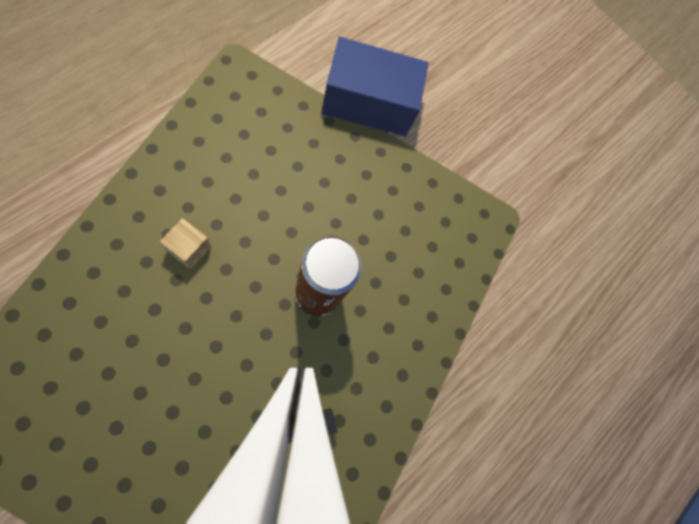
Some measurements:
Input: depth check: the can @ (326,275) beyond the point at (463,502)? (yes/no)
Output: no
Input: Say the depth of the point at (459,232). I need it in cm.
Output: Estimated at 56.8 cm.
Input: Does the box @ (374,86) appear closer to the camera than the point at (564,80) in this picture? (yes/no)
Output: yes
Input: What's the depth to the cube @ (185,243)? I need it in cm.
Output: It's about 47.3 cm away.
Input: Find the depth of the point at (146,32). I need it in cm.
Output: Roughly 128.4 cm from the viewpoint.
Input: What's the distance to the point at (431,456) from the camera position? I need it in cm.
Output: It's about 49.2 cm away.
